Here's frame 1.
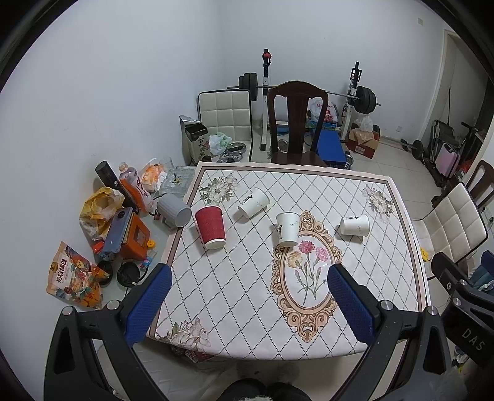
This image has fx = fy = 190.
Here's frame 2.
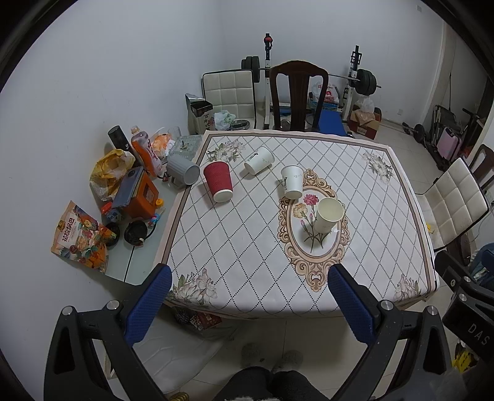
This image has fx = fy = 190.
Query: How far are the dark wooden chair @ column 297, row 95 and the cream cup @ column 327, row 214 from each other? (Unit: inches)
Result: 42.5
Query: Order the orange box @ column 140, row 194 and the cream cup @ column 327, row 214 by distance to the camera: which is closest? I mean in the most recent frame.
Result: cream cup
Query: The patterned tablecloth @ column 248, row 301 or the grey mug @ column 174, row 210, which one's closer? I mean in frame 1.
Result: patterned tablecloth
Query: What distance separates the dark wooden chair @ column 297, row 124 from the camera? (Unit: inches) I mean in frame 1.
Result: 46.4
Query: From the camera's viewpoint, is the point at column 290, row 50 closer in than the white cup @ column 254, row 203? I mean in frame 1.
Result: No.
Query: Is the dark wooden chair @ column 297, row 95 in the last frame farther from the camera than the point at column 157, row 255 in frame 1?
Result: Yes.
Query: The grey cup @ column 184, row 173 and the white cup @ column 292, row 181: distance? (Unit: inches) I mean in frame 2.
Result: 13.3
